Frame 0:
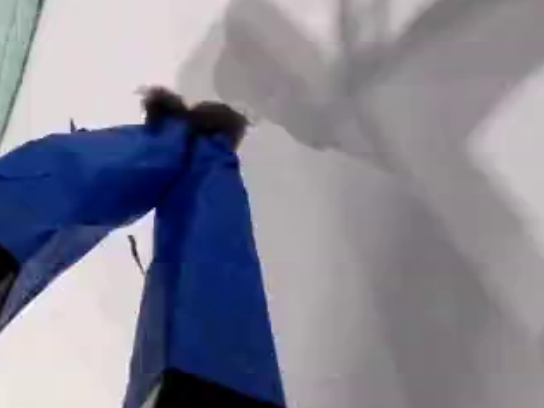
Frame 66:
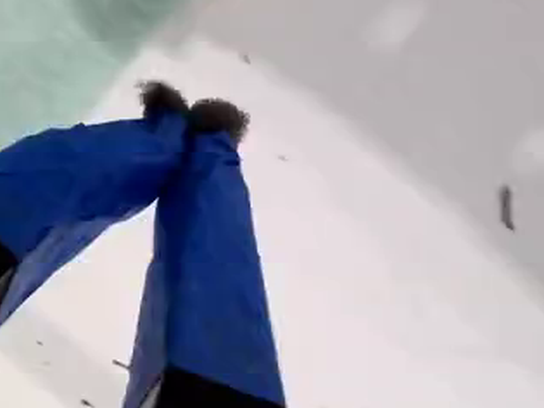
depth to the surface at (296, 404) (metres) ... 0.288
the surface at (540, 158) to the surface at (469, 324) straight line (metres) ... 0.057
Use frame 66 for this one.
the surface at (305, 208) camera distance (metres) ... 0.246
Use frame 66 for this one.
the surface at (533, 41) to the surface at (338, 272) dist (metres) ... 0.088
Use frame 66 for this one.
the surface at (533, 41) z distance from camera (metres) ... 0.199
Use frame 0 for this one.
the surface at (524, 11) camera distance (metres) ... 0.153
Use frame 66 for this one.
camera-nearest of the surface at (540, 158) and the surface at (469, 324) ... surface at (540, 158)
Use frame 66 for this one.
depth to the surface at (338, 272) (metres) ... 0.254
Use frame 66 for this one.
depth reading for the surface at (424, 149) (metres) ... 0.223
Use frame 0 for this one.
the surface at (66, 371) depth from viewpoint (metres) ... 0.252
